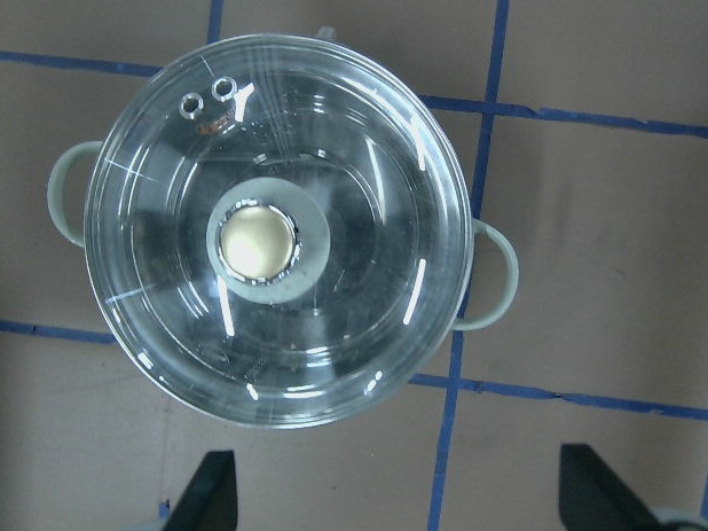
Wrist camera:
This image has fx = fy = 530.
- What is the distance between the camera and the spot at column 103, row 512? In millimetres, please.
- 497 millimetres.
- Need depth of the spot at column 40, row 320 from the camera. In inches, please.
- 19.2 inches.
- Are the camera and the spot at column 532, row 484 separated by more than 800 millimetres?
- No.
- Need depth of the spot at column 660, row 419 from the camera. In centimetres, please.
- 46.5 centimetres.
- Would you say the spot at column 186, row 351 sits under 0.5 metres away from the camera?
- Yes.
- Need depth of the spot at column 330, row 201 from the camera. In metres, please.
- 0.416 metres.
